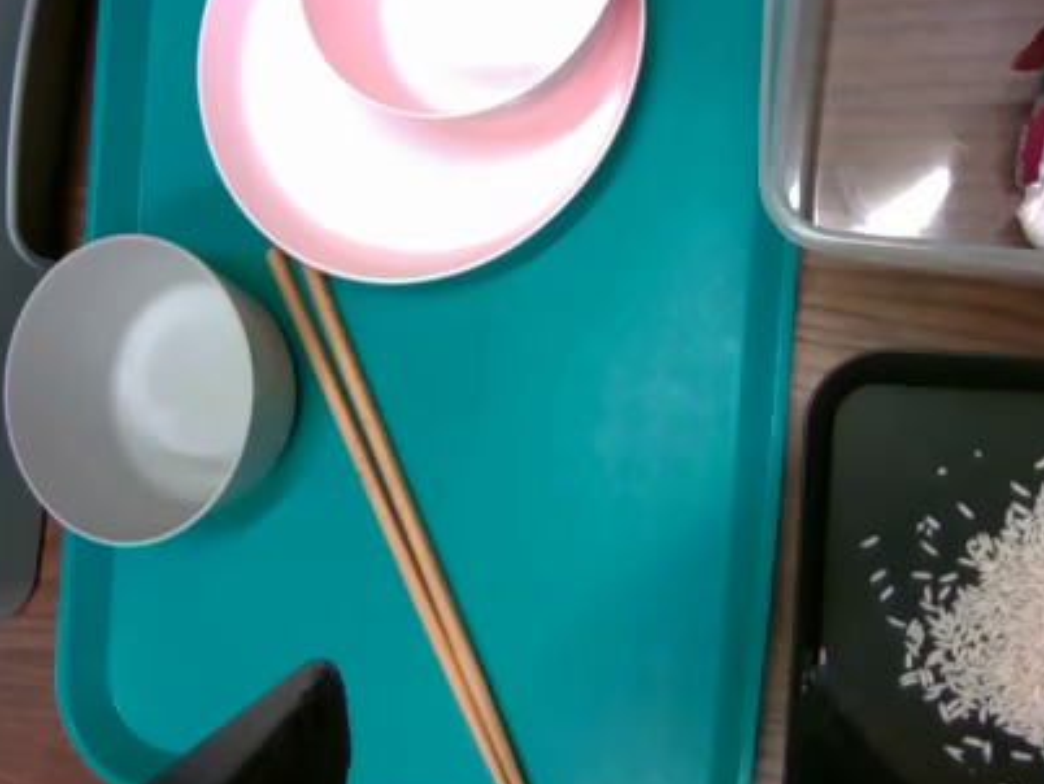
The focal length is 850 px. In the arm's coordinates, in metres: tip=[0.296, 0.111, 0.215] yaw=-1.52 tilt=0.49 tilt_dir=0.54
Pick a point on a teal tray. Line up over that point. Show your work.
Teal tray: pixel (577, 369)
Where the gripper would land: (716, 497)
Gap right in the image ≈ -0.053 m
Gap up in the image ≈ 0.047 m
Image right, in the arm's axes = (cos(yaw), sin(yaw)) = (cos(-1.52), sin(-1.52)) = (0.051, -0.999)
Image up, in the arm's axes = (-sin(yaw), cos(yaw)) = (0.999, 0.051)
Move = gap right × image right + gap up × image up = -0.053 × (0.051, -0.999) + 0.047 × (0.999, 0.051) = (0.044, 0.055) m
Goal = tip + move = (0.296, 0.111) + (0.044, 0.055) = (0.340, 0.166) m
Distance to move = √(0.044² + 0.055²) = 0.070 m
Lined up to begin with (within 0.02 m)? 0.070 ≥ 0.02, so no
